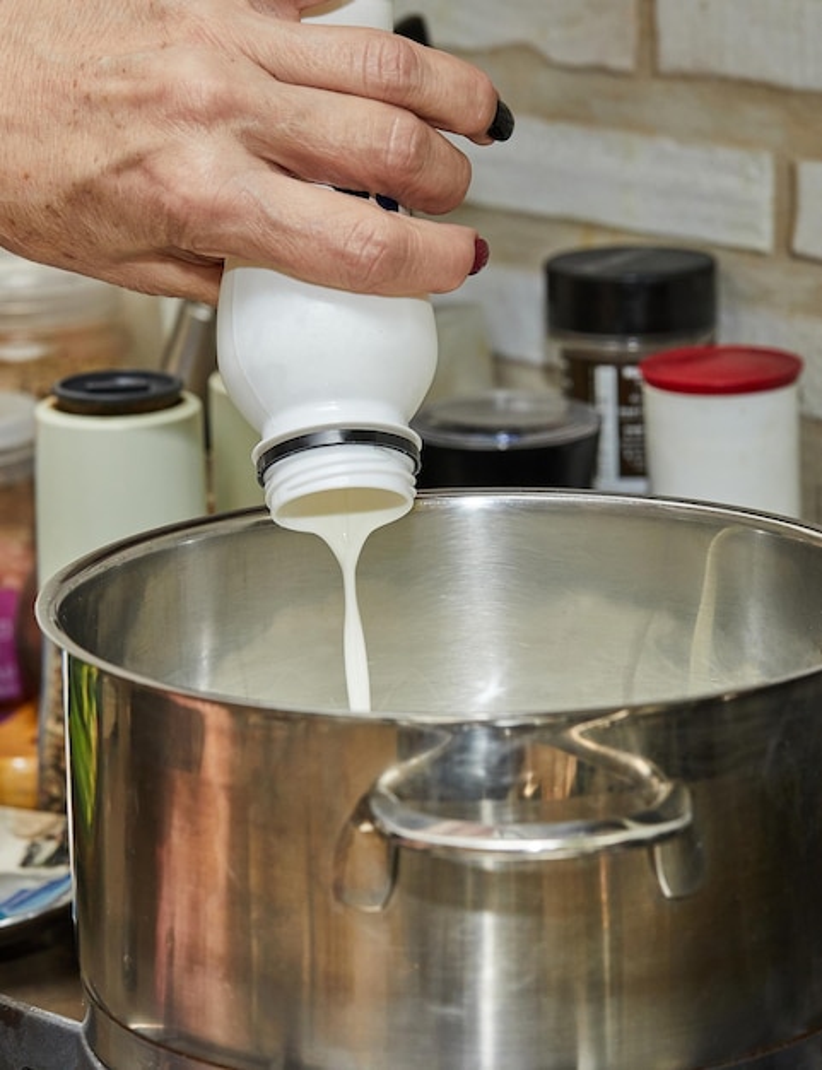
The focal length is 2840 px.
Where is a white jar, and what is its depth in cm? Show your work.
Pixel: (115, 462)
Edge pixels: (38, 575), (178, 380)
Size in the image = sqrt((178 - 38)^2 + (575 - 380)^2) = 240 px
Actual size ≈ 8.3 cm
Depth = focal length * actual size / size in the image = 2840 * 8.3 / 240 = 98.2 cm
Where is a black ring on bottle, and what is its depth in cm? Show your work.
Pixel: (337, 441)
Edge pixels: (260, 453), (411, 440)
Size in the image = sqrt((411 - 260)^2 + (453 - 440)^2) = 152 px
Actual size ≈ 4.1 cm
Depth = focal length * actual size / size in the image = 2840 * 4.1 / 152 = 76.6 cm
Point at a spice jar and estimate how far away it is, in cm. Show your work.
Pixel: (624, 334)
Edge pixels: (600, 489), (638, 246)
Size in the image = sqrt((638 - 600)^2 + (489 - 246)^2) = 246 px
Actual size ≈ 9.3 cm
Depth = focal length * actual size / size in the image = 2840 * 9.3 / 246 = 107.4 cm
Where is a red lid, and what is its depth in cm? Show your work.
Pixel: (720, 370)
Edge pixels: (639, 370), (800, 368)
Size in the image = sqrt((800 - 639)^2 + (370 - 368)^2) = 161 px
Actual size ≈ 5.7 cm
Depth = focal length * actual size / size in the image = 2840 * 5.7 / 161 = 100.5 cm
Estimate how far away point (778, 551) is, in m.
0.809
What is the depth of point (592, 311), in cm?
107.1
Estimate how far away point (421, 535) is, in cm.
84.4
